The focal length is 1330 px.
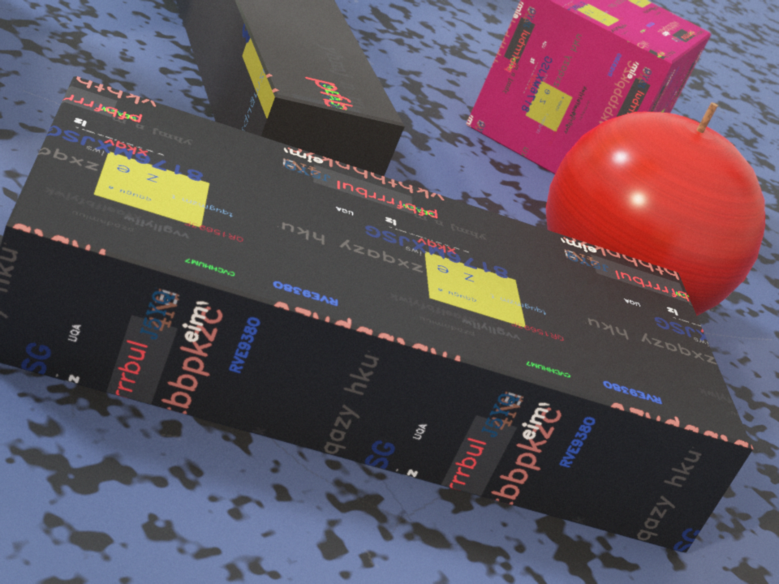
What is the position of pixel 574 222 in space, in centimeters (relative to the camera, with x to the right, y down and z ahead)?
(6.0, -2.3, 43.5)

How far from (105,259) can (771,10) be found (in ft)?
2.527

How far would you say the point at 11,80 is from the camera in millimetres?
442

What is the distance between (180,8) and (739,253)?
251mm

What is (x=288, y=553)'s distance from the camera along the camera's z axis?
300 mm

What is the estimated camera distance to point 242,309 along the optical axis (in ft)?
1.025

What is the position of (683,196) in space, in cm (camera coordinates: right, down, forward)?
(9.3, -3.0, 42.0)

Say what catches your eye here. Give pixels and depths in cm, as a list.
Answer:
- box (582, 72): 52.9 cm

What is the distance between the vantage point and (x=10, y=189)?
386 mm

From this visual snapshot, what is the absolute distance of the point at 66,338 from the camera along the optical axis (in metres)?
0.315

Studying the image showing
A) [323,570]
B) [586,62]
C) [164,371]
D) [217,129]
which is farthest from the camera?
[586,62]

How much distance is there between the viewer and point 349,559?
12.06 inches

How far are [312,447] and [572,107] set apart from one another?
0.249 m

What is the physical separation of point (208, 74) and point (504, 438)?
0.216 m

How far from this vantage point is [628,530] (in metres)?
0.351

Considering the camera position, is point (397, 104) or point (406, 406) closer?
point (406, 406)

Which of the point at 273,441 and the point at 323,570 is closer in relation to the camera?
the point at 323,570

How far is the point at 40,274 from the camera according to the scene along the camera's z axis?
0.306 meters
